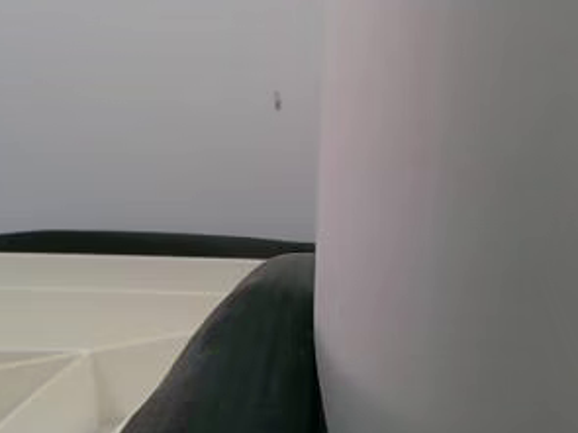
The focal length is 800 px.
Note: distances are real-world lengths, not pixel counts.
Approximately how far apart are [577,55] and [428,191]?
1.5 cm

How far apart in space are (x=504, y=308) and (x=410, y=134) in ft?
0.05

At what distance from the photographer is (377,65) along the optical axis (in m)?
0.06

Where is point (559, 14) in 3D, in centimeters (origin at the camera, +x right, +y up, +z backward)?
(1.9, 1.4, -5.4)

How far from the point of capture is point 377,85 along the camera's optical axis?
6.1cm

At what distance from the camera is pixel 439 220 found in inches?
2.30

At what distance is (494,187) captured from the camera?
0.186 feet

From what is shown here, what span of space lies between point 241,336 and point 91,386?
26.0 cm

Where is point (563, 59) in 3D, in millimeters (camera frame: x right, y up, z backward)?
(20, 11, -55)

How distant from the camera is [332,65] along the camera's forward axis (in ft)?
0.21

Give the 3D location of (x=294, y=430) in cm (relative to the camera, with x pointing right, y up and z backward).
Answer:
(0.1, -1.6, -6.1)

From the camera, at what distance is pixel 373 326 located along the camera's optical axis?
0.06 meters

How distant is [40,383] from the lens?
0.32 meters

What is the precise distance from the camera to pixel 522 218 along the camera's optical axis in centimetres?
5.6

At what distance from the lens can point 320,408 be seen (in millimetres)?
68
